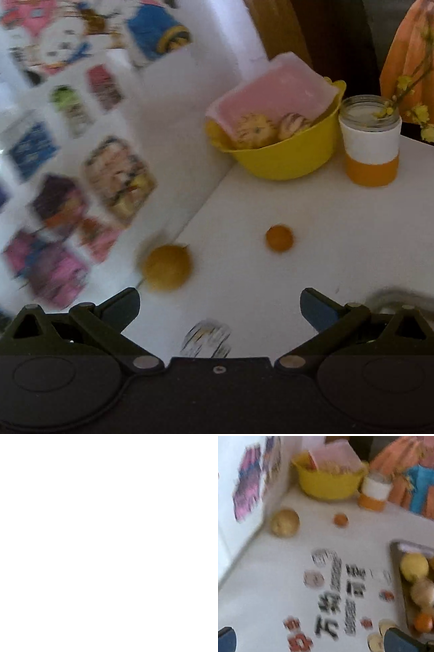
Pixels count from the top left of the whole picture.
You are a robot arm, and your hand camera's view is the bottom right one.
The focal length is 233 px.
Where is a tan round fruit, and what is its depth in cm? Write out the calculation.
Position in the image: (285, 522)
Opposite edges: (284, 507), (284, 538)
Span in pixels = 538 - 507 = 31 px
Real span ≈ 6.0 cm
Depth = focal length * real span / span in pixels = 233 * 6.0 / 31 = 45.1 cm
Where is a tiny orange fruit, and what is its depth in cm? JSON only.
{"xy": [341, 519], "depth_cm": 51.8}
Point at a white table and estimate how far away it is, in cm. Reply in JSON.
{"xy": [261, 606], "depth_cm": 31.3}
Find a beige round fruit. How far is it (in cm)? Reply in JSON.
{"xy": [424, 592], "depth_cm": 35.0}
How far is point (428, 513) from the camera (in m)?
0.939
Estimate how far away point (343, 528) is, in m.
0.524
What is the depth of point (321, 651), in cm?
27.8
